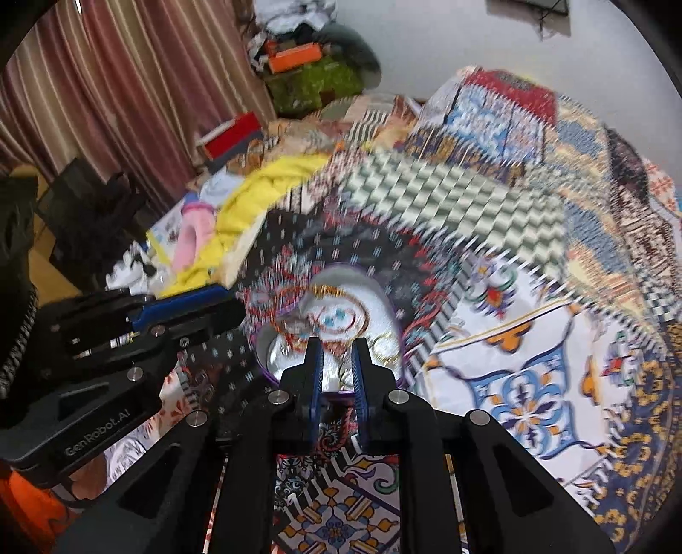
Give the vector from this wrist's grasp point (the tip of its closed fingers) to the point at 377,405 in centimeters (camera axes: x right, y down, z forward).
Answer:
(1.3, 0.3, -5.2)

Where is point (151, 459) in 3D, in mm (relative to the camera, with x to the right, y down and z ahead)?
(-48, 47, 45)

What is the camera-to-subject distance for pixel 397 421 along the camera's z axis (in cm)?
7.2

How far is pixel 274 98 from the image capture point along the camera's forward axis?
4.446 feet

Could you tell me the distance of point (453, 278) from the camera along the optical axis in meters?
0.202

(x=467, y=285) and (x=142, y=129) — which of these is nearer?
(x=467, y=285)

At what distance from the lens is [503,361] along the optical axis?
157 millimetres

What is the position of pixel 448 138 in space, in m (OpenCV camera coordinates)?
(0.210, -0.258, 0.390)

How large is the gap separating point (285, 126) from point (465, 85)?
2.061 feet

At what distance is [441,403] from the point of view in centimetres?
15.3

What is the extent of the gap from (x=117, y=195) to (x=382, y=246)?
1.417m

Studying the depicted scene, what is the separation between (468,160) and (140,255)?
63.1 cm

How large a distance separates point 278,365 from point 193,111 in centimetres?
171.7

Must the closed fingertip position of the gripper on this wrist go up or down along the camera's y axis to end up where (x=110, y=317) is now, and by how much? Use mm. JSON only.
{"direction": "up", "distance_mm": 18}

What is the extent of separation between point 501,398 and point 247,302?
8.96 inches

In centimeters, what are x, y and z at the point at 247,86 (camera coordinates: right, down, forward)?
(-53.7, -123.4, 126.6)

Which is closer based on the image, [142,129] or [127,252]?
[127,252]

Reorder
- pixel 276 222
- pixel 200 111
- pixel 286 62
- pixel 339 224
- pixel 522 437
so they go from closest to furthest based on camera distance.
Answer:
pixel 522 437, pixel 339 224, pixel 276 222, pixel 286 62, pixel 200 111

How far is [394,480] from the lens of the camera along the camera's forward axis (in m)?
0.131

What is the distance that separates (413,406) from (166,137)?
5.642 ft

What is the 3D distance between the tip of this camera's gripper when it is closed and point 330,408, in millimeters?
63

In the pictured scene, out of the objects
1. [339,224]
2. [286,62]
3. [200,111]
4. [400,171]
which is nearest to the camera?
[339,224]

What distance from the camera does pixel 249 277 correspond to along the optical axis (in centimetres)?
27.4

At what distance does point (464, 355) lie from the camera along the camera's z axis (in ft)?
0.552

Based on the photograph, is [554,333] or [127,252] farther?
[127,252]

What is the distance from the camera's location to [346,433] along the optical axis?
0.508 ft

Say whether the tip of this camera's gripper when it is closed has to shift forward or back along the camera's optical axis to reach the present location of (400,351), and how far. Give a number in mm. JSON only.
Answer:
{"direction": "forward", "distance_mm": 31}
